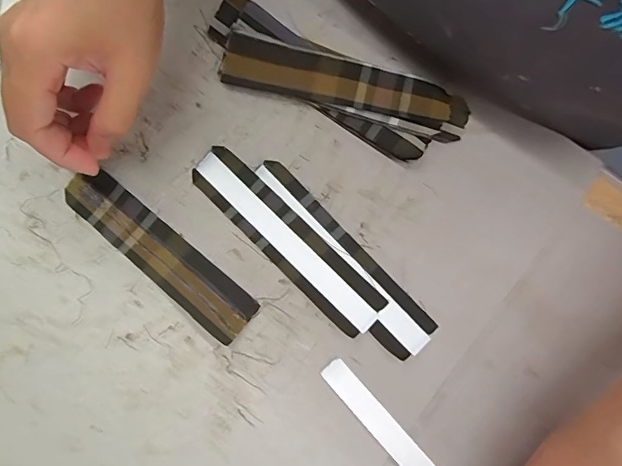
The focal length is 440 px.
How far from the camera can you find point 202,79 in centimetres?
28.2

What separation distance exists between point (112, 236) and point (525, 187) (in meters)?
0.26

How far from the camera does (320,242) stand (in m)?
0.27

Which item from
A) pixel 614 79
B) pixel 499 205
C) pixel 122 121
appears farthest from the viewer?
pixel 499 205

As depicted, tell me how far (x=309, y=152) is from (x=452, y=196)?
0.09 m

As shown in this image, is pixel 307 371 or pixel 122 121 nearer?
pixel 122 121

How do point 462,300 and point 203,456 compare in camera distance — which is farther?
point 462,300

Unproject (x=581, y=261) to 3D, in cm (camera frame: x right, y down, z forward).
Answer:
(16.1, 1.7, 28.1)

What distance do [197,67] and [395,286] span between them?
0.19m

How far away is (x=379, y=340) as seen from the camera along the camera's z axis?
26.2cm

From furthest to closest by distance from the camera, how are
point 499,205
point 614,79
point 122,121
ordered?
1. point 499,205
2. point 122,121
3. point 614,79

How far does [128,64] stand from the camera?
0.708 ft

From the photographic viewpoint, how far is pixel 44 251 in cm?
25.7

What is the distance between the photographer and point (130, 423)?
0.808 ft

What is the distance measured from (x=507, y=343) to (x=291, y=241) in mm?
139

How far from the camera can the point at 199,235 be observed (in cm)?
26.7

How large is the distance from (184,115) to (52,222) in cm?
10.7

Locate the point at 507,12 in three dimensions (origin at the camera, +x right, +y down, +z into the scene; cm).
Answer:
(8.4, -9.6, 19.9)

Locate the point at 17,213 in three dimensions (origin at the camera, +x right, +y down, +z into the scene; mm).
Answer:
(-184, -13, 258)

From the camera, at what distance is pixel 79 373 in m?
0.25

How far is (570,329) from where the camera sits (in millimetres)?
276

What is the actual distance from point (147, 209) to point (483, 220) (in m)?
0.21
